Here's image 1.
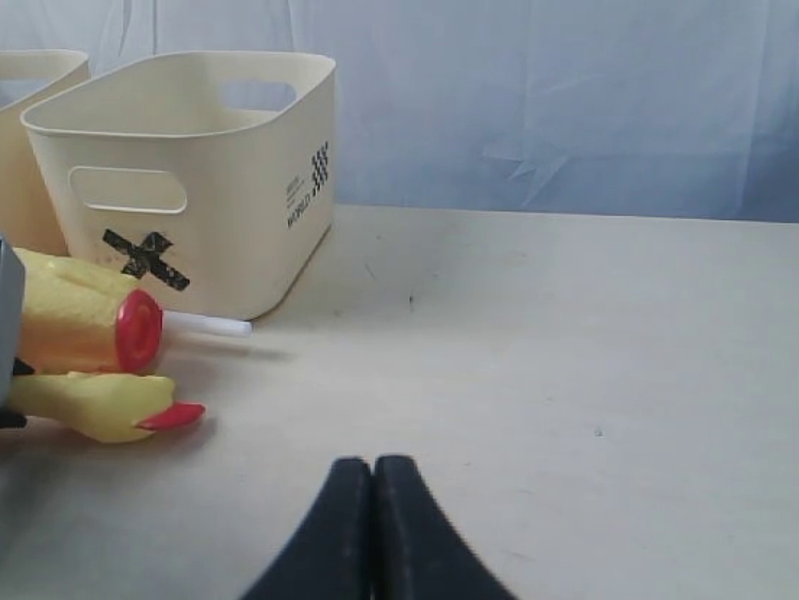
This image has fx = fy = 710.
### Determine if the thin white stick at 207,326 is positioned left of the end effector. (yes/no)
Yes.

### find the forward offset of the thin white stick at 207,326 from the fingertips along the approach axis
36.9 cm.

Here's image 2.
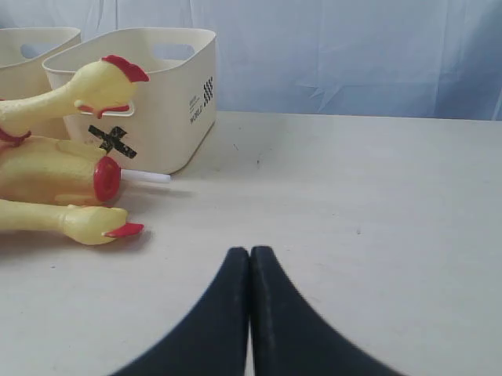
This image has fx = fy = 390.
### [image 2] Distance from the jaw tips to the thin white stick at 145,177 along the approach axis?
36.5 cm.

